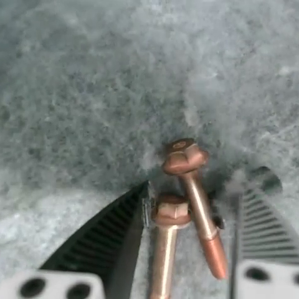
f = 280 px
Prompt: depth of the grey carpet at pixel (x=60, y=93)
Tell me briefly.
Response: The estimated depth of the grey carpet at pixel (x=60, y=93) from the camera is 112 mm.

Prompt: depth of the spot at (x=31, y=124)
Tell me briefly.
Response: The estimated depth of the spot at (x=31, y=124) from the camera is 111 mm.

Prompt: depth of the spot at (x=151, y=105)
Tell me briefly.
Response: The estimated depth of the spot at (x=151, y=105) from the camera is 124 mm.

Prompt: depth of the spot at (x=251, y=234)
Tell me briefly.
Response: The estimated depth of the spot at (x=251, y=234) from the camera is 89 mm.

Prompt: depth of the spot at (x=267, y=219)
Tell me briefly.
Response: The estimated depth of the spot at (x=267, y=219) from the camera is 94 mm.

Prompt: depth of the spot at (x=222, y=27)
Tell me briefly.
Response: The estimated depth of the spot at (x=222, y=27) from the camera is 129 mm.

